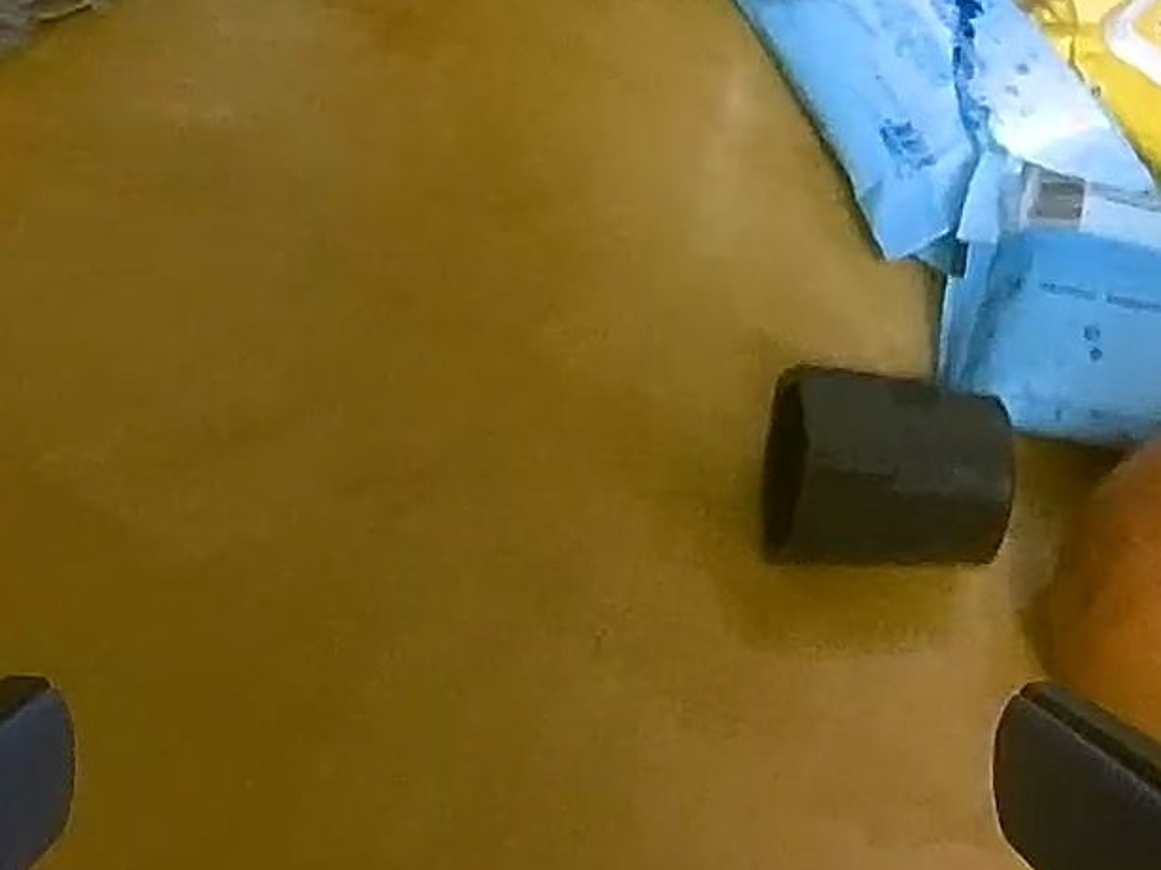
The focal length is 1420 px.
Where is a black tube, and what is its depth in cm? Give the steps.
Location: (886, 467)
Edge pixels: (880, 567), (899, 376)
Size in pixels = √((899 − 880)² + (567 − 376)²) = 192 px
Real size ≈ 4.0 cm
Depth = focal length × real size / size in pixels = 1420 × 4.0 / 192 = 29.6 cm
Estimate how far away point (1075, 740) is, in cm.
11.4
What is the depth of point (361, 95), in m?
0.391
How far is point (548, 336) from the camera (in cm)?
34.0
